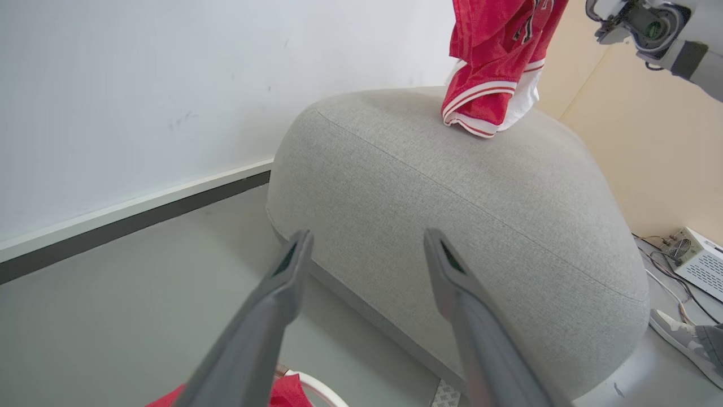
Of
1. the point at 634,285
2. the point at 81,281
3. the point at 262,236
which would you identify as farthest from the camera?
the point at 262,236

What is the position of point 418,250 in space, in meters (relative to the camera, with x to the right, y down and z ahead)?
(0.071, 0.044, 0.350)

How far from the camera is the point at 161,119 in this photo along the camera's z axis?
452 millimetres

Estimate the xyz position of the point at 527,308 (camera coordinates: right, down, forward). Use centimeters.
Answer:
(18.7, 10.5, 30.8)

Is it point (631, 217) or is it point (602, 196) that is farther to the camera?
point (631, 217)

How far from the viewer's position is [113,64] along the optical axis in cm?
35.8

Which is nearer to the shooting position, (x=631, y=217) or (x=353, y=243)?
(x=353, y=243)

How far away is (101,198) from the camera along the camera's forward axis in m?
0.44

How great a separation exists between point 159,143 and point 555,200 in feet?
2.04

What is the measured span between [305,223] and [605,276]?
0.39 m

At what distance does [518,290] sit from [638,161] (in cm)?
155.2

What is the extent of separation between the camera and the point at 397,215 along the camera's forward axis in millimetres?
352

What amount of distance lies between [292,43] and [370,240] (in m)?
0.47

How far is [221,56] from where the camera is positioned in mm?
475

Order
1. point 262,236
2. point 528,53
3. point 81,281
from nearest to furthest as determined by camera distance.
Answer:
point 528,53
point 81,281
point 262,236

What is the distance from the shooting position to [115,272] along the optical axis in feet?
1.48

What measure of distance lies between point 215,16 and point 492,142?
1.582 feet

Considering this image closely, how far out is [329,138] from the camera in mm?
385

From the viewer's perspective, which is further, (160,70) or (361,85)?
(361,85)

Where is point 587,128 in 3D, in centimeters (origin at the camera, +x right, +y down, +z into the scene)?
(113.5, -44.3, 135.4)

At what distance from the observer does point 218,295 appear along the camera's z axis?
1.577ft

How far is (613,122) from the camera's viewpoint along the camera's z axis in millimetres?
1281

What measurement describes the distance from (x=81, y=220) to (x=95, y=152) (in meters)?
0.12
